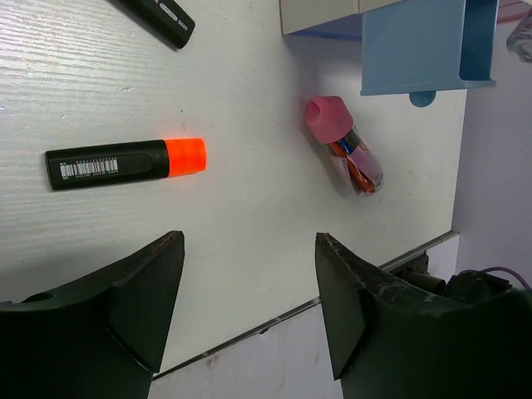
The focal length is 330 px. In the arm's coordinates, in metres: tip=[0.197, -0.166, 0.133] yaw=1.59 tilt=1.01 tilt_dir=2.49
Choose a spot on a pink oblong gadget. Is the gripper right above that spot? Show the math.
Pink oblong gadget: at (345, 155)
Where the gripper would land: (135, 206)
Error right in the image ≈ 0.210 m
Error up in the image ≈ 0.035 m
Image right, in the arm's axes = (cos(yaw), sin(yaw)) = (cos(1.59), sin(1.59)) = (-0.019, 1.000)
Image up, in the arm's axes = (-sin(yaw), cos(yaw)) = (-1.000, -0.019)
Move = error right * image right + error up * image up = 0.210 * (-0.019, 1.000) + 0.035 * (-1.000, -0.019) = (-0.039, 0.209) m
New position = tip + move = (0.197, -0.166) + (-0.039, 0.209) = (0.158, 0.043) m
Distance to move = sqrt((-0.039)^2 + 0.209^2) = 0.213 m
Lined up (within 0.02 m)? 0.213 >= 0.02, so no
